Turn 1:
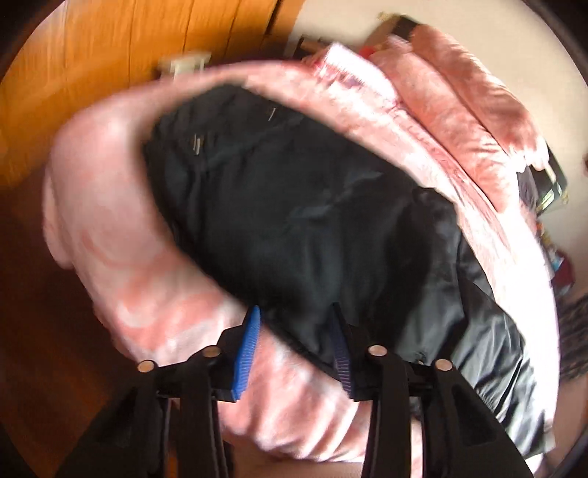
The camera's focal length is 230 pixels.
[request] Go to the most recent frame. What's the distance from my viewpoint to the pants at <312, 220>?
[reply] ~15.0cm
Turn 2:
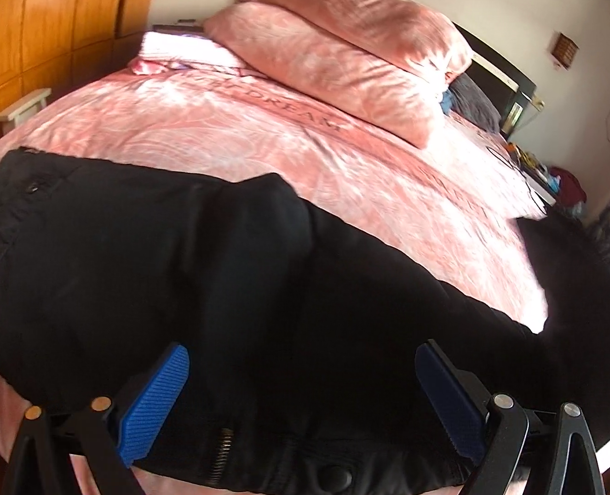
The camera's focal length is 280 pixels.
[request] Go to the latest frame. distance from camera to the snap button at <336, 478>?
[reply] ~12.1cm
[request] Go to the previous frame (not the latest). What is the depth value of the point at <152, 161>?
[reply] ~15.9cm
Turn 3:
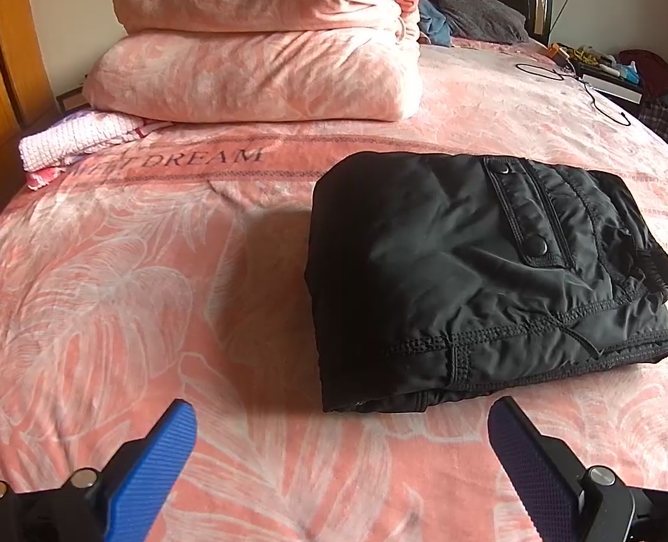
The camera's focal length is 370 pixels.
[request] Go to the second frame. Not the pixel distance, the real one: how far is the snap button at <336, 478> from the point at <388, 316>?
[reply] ~12.1cm
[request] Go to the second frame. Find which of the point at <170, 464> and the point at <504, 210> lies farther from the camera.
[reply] the point at <504, 210>
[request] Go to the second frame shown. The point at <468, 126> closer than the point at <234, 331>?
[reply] no
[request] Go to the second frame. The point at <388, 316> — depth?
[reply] ~20.0cm
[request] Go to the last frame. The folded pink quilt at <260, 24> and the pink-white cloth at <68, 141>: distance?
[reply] ~42.5cm
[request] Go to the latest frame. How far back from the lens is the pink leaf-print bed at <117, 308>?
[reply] ~30.8cm
